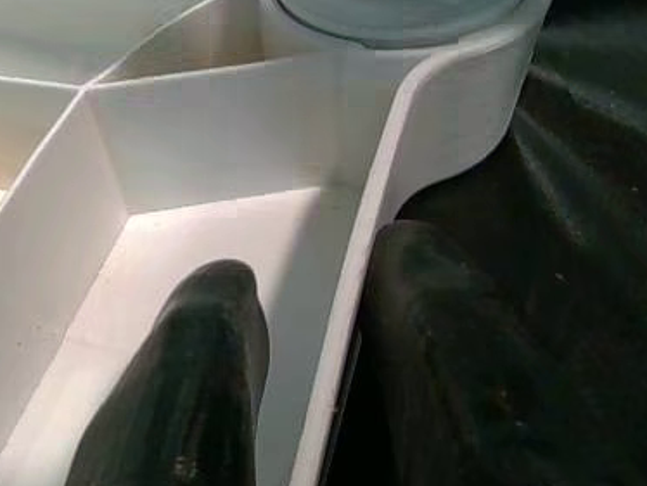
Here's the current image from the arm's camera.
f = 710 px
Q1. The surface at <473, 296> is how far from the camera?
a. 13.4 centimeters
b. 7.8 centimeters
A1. b

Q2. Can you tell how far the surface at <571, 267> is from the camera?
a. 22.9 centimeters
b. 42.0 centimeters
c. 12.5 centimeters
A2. c

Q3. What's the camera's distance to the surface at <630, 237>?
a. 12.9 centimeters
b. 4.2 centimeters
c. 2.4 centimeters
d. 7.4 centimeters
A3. a

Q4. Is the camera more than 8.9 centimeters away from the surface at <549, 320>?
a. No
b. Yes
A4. b

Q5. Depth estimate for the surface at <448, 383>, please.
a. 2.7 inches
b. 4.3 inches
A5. a

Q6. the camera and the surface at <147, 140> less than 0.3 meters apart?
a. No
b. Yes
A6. b

